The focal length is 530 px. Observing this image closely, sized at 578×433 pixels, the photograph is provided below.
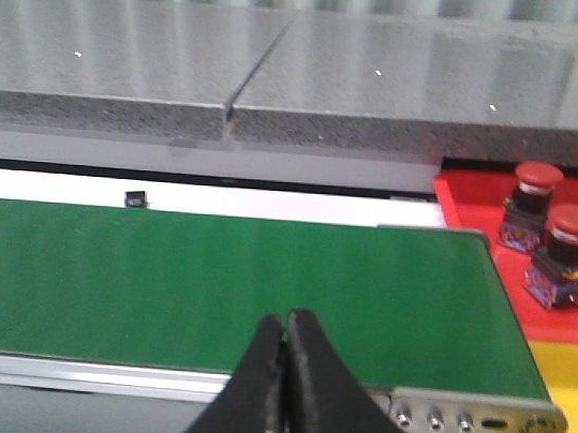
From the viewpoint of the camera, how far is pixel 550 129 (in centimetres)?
49.4

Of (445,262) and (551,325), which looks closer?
(445,262)

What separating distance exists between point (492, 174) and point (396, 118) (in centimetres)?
11.6

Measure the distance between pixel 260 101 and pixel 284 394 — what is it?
0.472 meters

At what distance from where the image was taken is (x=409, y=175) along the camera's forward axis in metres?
0.550

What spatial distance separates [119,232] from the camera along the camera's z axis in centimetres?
36.4

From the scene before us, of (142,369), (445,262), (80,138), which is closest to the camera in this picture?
(142,369)

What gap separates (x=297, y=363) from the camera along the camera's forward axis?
9.0cm

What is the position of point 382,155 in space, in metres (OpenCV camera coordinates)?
(0.095, -0.062, 0.540)

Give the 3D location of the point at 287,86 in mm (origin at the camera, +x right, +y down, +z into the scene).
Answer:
(-1, -144, 583)

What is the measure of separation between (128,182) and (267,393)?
52.5cm

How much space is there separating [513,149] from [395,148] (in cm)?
11.0

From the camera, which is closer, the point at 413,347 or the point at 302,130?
the point at 413,347

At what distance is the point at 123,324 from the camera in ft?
0.940

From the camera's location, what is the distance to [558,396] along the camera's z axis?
339mm

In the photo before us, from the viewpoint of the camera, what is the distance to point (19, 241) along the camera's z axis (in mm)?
350

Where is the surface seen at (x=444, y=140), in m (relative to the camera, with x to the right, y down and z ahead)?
(0.150, -0.073, 0.511)

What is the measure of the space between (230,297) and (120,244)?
3.65 inches

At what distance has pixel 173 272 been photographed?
0.327 metres

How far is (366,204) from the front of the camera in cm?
55.2

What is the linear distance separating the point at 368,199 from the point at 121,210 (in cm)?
26.9

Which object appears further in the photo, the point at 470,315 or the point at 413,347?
the point at 470,315

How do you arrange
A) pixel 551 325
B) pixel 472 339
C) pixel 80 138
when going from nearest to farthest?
1. pixel 472 339
2. pixel 551 325
3. pixel 80 138
